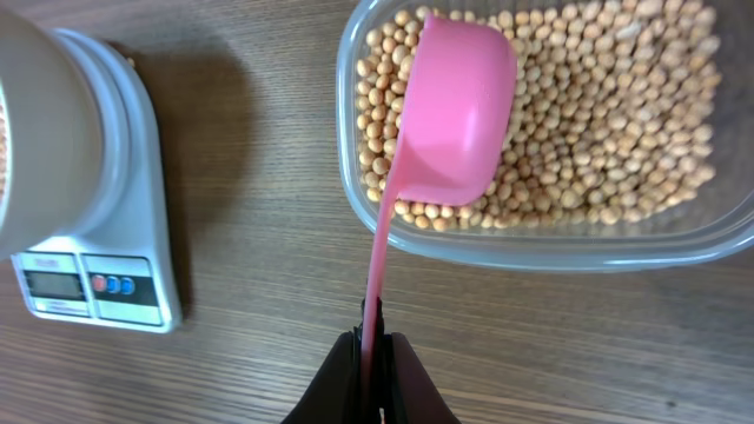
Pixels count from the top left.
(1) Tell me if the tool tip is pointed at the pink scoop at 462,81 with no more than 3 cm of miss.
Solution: Nope.
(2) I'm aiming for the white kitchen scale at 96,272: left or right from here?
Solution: Left.
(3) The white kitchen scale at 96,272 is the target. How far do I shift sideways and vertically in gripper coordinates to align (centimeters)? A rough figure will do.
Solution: 21 cm to the left, 9 cm down.
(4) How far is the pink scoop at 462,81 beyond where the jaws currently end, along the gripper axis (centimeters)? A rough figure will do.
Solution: 6 cm.
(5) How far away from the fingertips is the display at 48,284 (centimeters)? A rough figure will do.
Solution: 34 cm.
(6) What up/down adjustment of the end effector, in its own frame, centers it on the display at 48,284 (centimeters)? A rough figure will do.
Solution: 11 cm down.
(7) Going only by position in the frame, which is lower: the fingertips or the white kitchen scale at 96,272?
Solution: The fingertips.
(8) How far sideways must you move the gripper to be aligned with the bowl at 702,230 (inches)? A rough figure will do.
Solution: 5 in to the right.
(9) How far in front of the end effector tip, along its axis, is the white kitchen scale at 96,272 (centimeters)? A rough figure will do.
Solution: 17 cm.
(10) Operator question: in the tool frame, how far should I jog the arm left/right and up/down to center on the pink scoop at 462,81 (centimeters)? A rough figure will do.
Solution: 3 cm to the right, 6 cm up.
